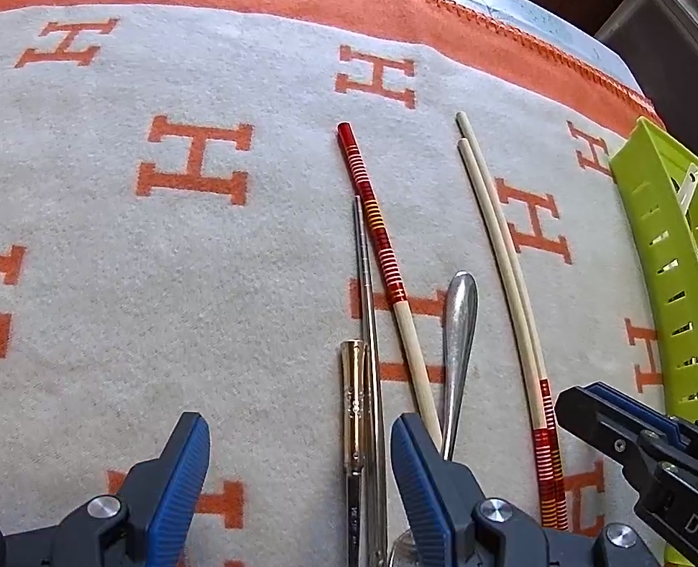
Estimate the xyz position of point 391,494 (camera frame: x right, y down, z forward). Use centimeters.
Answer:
(1.7, 7.5, 14.6)

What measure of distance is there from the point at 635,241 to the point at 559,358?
13.4 cm

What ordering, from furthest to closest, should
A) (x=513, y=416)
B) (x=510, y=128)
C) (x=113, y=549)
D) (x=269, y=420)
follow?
(x=510, y=128) > (x=513, y=416) > (x=269, y=420) > (x=113, y=549)

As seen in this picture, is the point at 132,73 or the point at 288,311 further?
the point at 132,73

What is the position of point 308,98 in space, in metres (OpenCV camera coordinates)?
(-0.018, -0.092, 0.206)

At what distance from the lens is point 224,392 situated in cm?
14.1

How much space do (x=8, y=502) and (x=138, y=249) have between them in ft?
0.342

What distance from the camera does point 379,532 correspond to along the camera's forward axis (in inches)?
5.47

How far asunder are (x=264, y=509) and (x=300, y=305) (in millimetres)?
74

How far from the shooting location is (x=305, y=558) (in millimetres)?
128

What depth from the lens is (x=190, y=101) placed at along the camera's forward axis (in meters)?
0.184

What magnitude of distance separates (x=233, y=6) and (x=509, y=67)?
0.197 m

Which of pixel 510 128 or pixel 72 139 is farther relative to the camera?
pixel 510 128

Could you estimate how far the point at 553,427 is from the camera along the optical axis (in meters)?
0.173

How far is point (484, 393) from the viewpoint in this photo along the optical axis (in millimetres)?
174

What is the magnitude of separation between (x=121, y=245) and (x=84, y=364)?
0.047 metres

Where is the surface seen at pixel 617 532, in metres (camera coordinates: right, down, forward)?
(0.057, 0.048, 0.067)

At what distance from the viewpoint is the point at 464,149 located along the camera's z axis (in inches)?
8.76

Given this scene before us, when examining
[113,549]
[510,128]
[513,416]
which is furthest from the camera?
[510,128]

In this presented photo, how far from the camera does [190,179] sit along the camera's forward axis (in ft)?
0.551

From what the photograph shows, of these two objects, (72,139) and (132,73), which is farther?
(132,73)

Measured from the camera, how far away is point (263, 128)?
0.189 meters

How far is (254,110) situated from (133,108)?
0.186 ft
